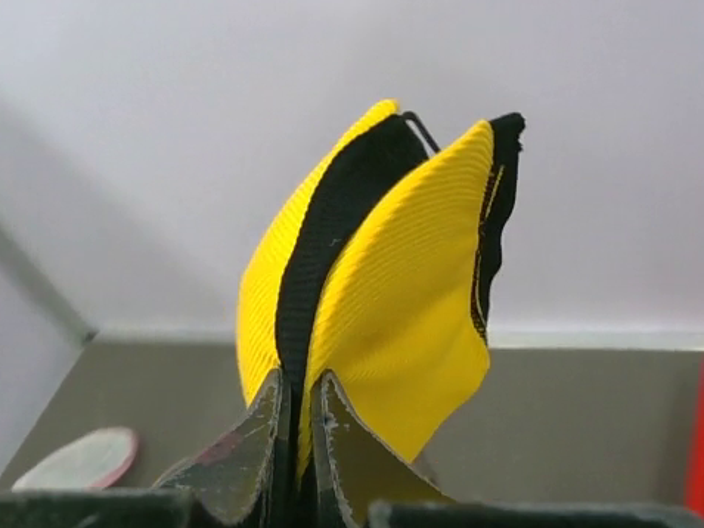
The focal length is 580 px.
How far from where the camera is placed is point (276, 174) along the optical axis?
65.0 centimetres

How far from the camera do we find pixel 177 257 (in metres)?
0.794

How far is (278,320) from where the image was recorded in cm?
13.8

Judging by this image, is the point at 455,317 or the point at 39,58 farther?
the point at 39,58

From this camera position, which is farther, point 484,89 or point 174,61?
point 174,61

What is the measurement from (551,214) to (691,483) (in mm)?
272

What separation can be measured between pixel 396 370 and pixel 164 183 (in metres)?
0.604

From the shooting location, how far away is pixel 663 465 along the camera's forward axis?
54.9 cm

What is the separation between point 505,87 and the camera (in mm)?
523

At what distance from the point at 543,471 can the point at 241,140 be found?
466mm

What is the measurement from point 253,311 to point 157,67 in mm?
517

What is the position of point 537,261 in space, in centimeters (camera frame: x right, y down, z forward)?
(20.2, -0.2, 64.2)

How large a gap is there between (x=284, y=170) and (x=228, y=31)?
0.507 feet

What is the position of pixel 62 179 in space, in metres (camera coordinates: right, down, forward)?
(-0.380, -0.111, 0.743)

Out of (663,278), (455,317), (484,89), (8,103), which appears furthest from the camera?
(8,103)

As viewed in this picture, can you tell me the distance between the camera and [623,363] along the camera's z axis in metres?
0.643

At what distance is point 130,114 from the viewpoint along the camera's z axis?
0.642 metres

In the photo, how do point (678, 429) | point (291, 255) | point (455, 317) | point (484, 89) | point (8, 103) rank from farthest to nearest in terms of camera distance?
point (8, 103) → point (678, 429) → point (484, 89) → point (455, 317) → point (291, 255)

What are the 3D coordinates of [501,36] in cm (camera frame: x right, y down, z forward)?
(12.2, -18.7, 49.5)

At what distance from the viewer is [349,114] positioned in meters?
0.577

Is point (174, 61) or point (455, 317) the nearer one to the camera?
point (455, 317)

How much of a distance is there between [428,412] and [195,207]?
0.588m

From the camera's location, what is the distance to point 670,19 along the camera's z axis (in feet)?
1.499
